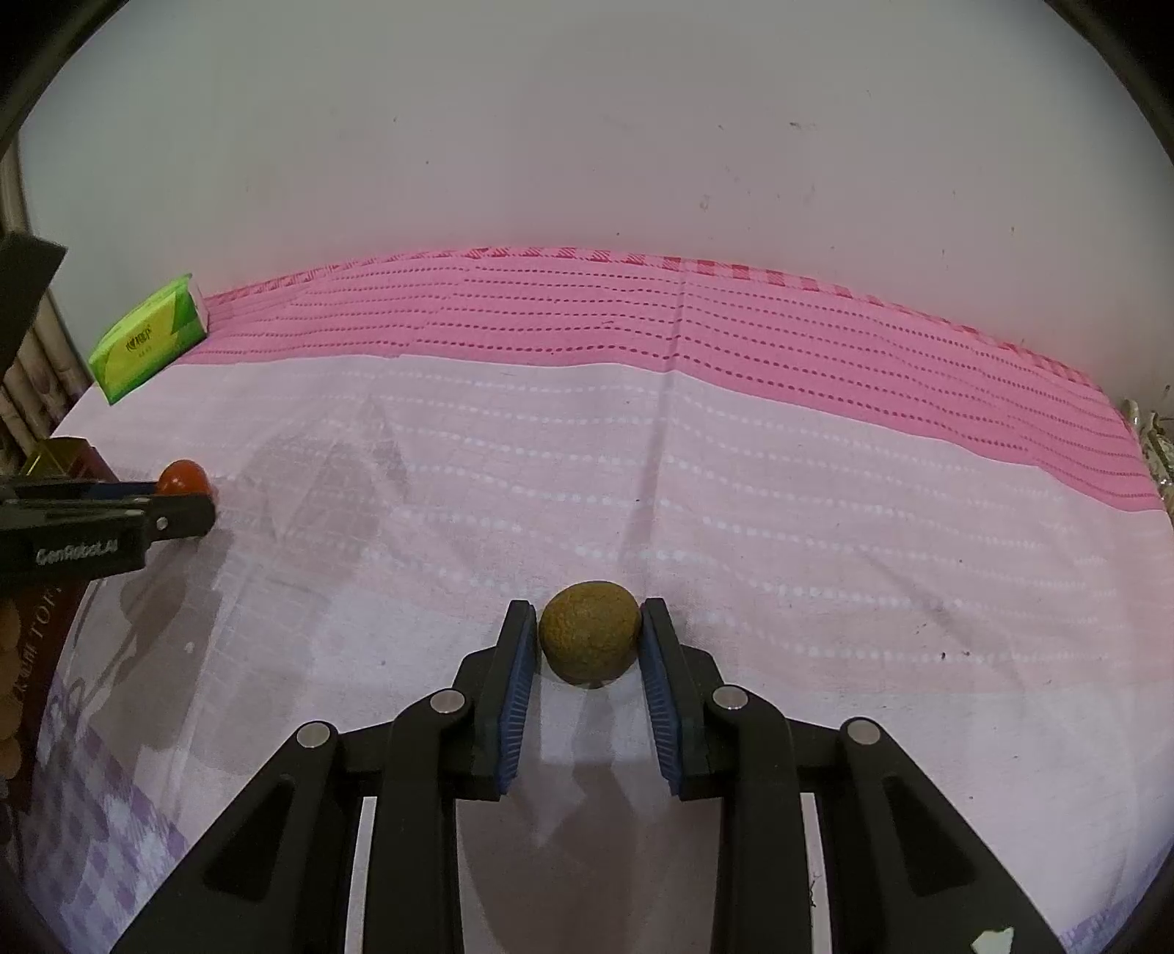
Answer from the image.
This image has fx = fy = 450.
Side to side, the width of the round brownish-green kiwi-like fruit near <588, 627> is about 2.5 centimeters.
